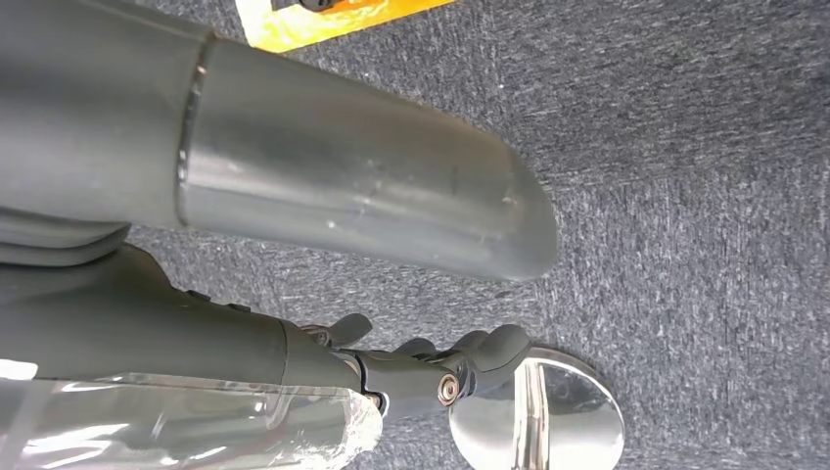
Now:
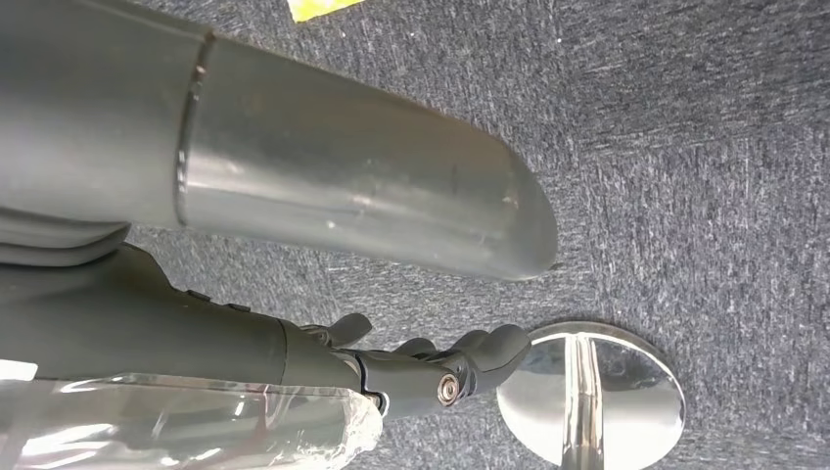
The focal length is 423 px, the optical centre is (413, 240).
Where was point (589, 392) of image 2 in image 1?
[537, 415]
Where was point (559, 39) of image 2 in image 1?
[501, 85]
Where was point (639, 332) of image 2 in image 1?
[581, 356]
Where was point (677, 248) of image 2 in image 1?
[611, 277]
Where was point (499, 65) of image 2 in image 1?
[448, 106]
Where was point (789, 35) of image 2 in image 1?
[694, 92]
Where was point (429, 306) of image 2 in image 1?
[383, 334]
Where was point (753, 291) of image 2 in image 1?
[678, 316]
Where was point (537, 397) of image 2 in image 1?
[488, 421]
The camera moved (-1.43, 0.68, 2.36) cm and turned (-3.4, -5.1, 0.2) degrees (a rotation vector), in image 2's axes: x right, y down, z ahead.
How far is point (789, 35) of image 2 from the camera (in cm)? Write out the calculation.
Same point in image 1: (694, 92)
Lens distortion: small
Without the rotation = (694, 92) rotated by (3.4, 5.1, -0.2) degrees = (759, 51)
Shift in x = 759 - 789 = -30 px
Pixels from centre = 759 - 413 = 346 px
Depth = (focal length · move right - pixels from centre · move ahead) / shift = (423 · (-1.43) - 346 · 2.36) / (-30) = (-604.89 - 816.56) / (-30) = -1421.45 / (-30) = 47.4 cm
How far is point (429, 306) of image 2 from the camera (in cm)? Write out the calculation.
Same point in image 1: (383, 334)
Lens distortion: small
Without the rotation = (383, 334) rotated by (3.4, 5.1, -0.2) degrees = (421, 308)
Shift in x = 421 - 429 = -8 px, too small to triangulate
Depth by eye ≈ 79.4 cm
